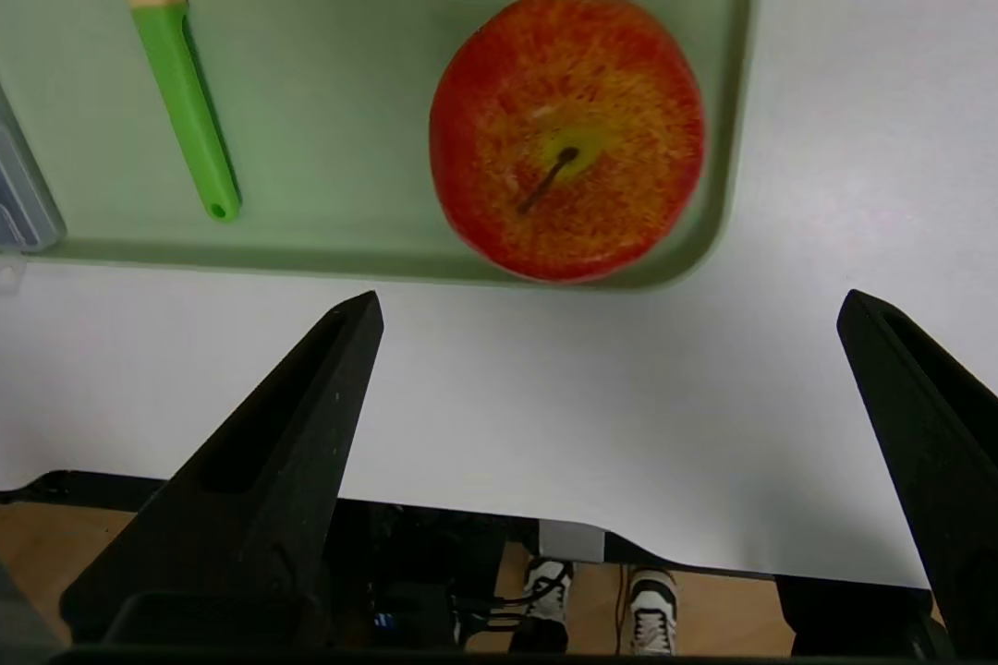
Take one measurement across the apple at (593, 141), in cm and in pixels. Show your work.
Physical size ≈ 7.0 cm
Edges: (430, 141), (703, 141)
Size in the image = 703 - 430 = 273 px
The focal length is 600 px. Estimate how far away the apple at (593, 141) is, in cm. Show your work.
Distance = focal length * physical size / size in the image = 600 * 7.0 / 273 = 15.4 cm
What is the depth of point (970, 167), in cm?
20.9
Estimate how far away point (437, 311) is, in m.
0.26
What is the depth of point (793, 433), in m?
0.27
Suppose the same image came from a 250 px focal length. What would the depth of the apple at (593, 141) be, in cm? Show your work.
Distance = focal length * physical size / size in the image = 250 * 7.0 / 273 = 6.4 cm
